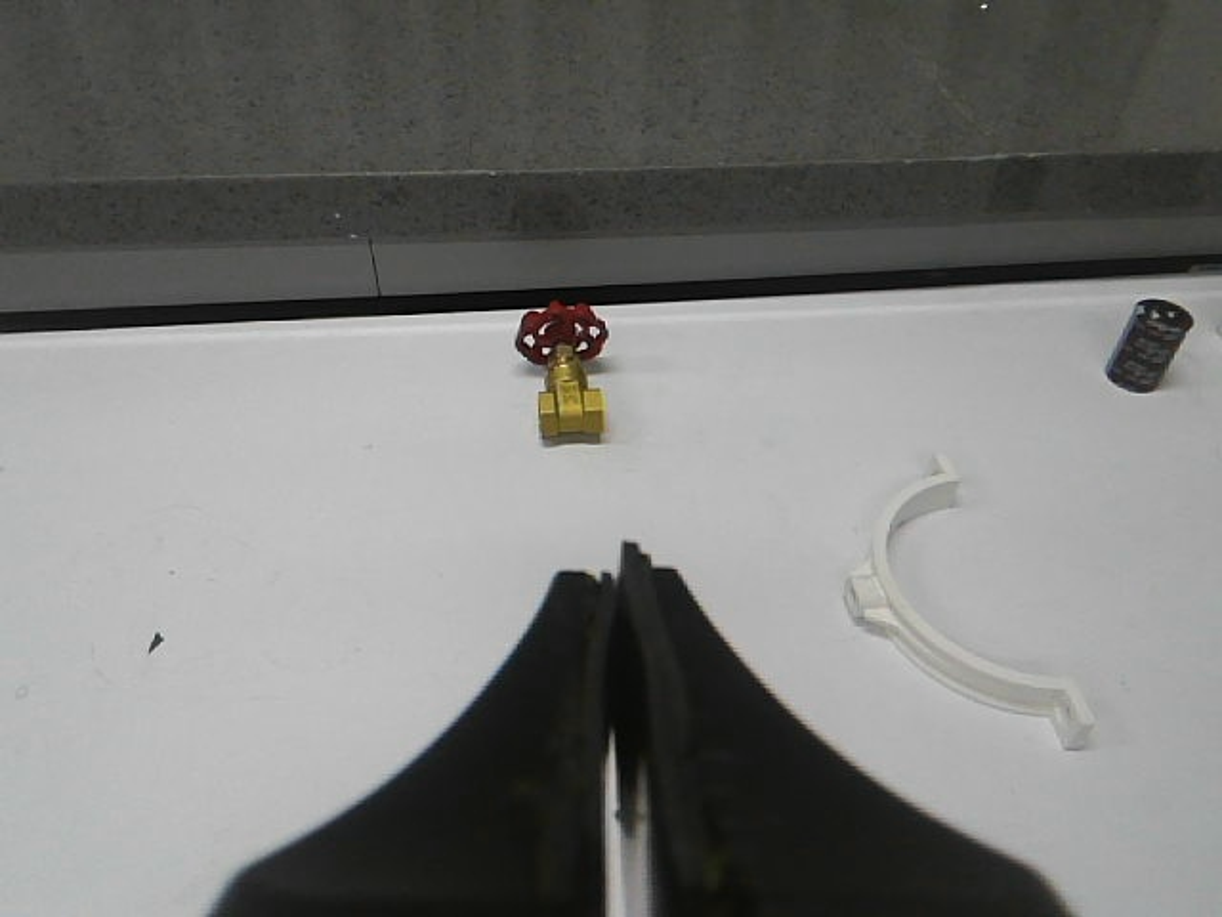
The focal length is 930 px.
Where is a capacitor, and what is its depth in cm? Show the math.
Location: (1159, 323)
Opposite edges: (1128, 388), (1171, 302)
Apparent span = sqrt((1171 - 1128)**2 + (388 - 302)**2) = 96 px
True span ~ 5.2 cm
Depth = focal length * true span / apparent span = 930 * 5.2 / 96 = 50.4 cm
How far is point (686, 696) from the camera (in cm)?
8.7
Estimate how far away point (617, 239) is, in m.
0.57
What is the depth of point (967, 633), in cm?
41.4
